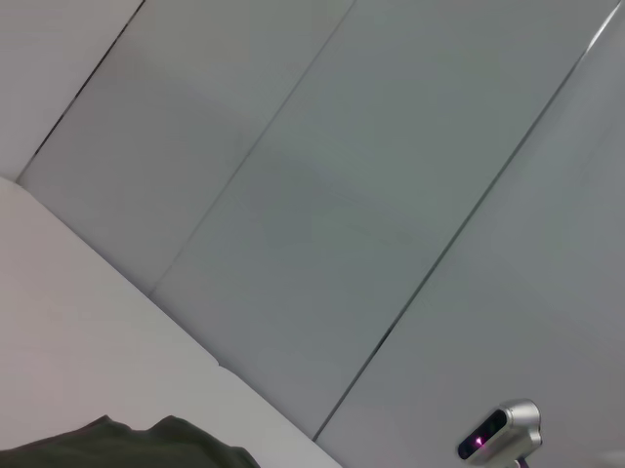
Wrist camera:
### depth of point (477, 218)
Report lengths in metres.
0.881 metres

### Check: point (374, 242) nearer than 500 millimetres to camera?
no

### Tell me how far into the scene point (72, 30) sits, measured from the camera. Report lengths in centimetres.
106.1 centimetres

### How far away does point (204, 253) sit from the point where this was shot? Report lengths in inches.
39.8 inches

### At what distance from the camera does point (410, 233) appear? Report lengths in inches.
35.7 inches

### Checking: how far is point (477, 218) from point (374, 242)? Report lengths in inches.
6.1 inches

